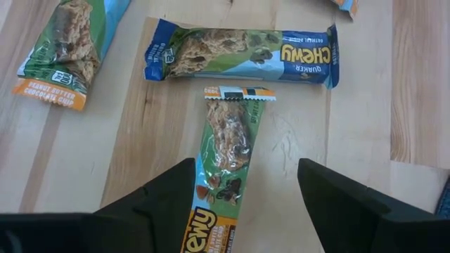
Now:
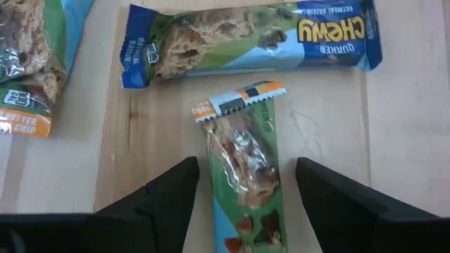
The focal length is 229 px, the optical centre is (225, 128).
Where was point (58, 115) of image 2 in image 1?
[90, 94]
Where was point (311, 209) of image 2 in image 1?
on the gripper
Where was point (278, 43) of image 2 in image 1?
[265, 60]
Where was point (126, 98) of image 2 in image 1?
[143, 87]
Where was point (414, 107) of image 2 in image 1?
[364, 120]
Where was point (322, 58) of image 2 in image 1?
[297, 74]
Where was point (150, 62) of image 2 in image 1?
[166, 62]
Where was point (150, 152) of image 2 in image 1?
[158, 132]
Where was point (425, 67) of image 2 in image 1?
[374, 90]
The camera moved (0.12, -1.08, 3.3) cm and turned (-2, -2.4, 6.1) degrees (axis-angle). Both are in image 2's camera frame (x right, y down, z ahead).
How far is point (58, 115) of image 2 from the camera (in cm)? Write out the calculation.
Match in image 1: (90, 94)
Lens distortion: small
Corrected for the turn = (90, 94) rotated by (2, 2.4, -6.1) degrees = (99, 101)
Disparity in x = 99 − 58 = 41 px
Pixels from centre = 99 − 225 = -126 px
Depth = (focal length × move right − pixels from centre × move ahead) ÷ disparity = (229 × 0.12 − (-126) × 3.3) ÷ 41 = (27.48 − (-415.8)) ÷ 41 = 443.28 ÷ 41 = 10.8 cm
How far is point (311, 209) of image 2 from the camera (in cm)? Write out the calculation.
Match in image 1: it moves with the camera, so can't triangulate
Depth ≈ 9.1 cm
